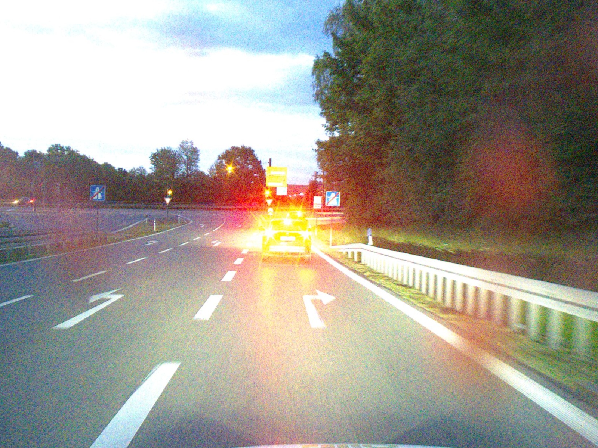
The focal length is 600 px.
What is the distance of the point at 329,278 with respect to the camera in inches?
669

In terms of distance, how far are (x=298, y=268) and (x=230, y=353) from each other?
1283 centimetres

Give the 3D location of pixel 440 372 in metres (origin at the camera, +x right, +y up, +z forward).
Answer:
(1.47, -1.46, 6.20)

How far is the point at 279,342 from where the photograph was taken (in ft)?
25.4

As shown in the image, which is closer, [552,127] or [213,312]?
[213,312]

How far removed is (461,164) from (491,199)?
59.3 inches

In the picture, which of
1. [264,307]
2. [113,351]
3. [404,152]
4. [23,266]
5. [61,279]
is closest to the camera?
[113,351]

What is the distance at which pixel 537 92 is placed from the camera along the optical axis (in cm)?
1194

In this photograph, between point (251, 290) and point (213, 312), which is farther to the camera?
point (251, 290)

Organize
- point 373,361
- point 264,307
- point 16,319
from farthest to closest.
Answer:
point 264,307, point 16,319, point 373,361

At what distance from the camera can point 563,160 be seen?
11.4 metres

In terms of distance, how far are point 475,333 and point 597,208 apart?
15.9ft

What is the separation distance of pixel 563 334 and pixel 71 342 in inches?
271

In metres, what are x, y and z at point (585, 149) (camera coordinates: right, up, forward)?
(5.36, 1.32, 11.12)

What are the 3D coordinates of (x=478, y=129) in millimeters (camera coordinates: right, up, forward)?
(5756, 2889, 19152)

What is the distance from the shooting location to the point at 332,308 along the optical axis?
427 inches

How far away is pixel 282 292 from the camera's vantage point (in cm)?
1329

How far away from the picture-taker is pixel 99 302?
37.6 ft

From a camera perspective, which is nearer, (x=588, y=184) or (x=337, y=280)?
(x=588, y=184)

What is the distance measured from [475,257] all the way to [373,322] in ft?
20.8

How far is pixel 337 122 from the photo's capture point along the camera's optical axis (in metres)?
42.8

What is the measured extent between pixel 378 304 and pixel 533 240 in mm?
5770

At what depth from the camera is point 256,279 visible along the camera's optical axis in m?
16.1
